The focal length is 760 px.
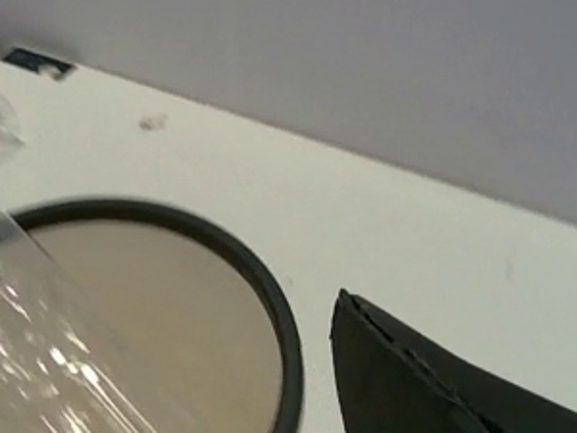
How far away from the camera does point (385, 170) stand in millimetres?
723

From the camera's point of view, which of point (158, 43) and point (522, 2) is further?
point (158, 43)

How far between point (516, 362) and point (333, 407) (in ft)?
0.446

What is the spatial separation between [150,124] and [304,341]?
32.3 centimetres

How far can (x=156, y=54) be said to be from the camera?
0.802m

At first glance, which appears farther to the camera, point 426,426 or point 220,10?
point 220,10

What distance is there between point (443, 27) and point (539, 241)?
0.191 metres

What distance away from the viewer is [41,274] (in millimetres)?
319

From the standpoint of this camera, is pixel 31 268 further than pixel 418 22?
No

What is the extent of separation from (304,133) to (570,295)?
28.5cm

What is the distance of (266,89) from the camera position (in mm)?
752

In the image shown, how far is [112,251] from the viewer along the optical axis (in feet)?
1.169

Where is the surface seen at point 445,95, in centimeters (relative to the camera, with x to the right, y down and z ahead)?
(12.6, -9.9, 65.0)

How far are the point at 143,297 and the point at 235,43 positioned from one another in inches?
16.92

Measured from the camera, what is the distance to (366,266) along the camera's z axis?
2.110 ft

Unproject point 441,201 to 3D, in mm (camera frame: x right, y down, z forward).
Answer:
(131, -13, 692)

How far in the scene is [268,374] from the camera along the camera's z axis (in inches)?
11.50

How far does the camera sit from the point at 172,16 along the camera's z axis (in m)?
0.754

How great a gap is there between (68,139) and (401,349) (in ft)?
2.364

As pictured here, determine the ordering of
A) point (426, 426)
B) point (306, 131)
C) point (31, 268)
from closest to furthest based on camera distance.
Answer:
point (426, 426) < point (31, 268) < point (306, 131)

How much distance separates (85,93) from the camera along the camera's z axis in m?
0.839

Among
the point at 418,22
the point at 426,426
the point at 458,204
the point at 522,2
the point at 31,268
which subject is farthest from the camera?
the point at 458,204

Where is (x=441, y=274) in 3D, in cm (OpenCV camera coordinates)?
(12.0, 4.7, 63.4)
